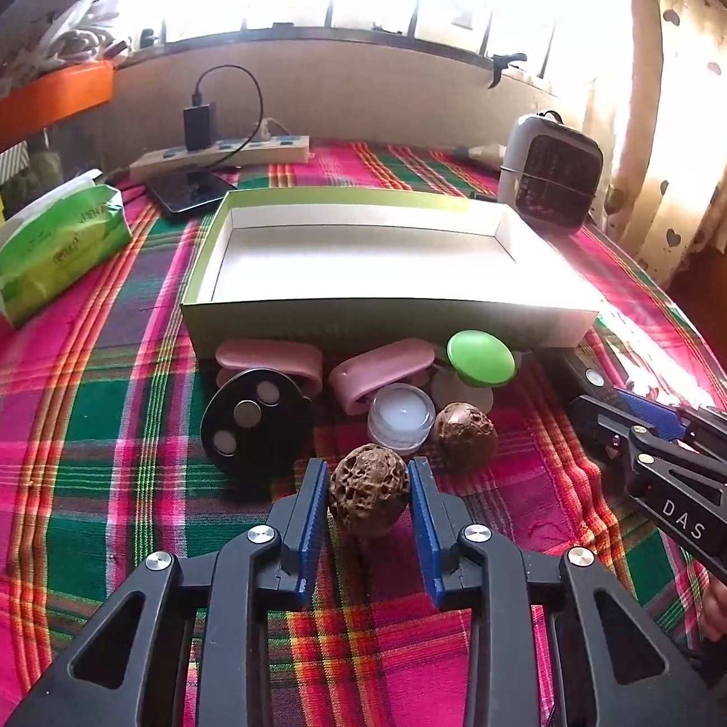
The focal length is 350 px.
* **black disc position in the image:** <256, 420>
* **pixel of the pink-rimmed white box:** No pink-rimmed white box visible.
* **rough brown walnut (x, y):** <368, 492>
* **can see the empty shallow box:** Y.
